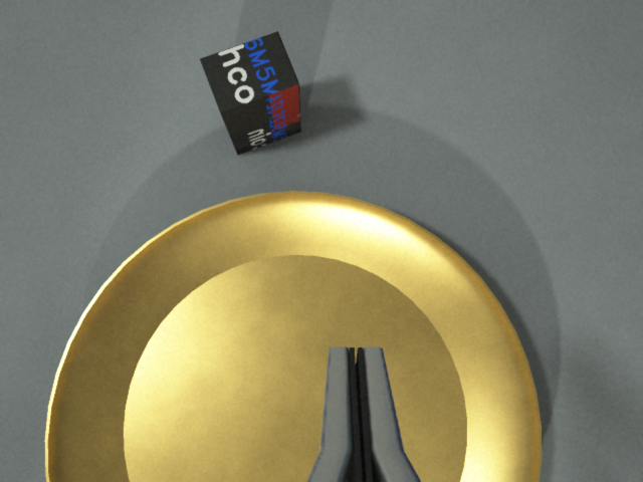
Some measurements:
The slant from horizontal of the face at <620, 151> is 0 degrees.
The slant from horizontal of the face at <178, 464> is 0 degrees.
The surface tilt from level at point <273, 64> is 0 degrees.
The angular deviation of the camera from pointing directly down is 9 degrees.
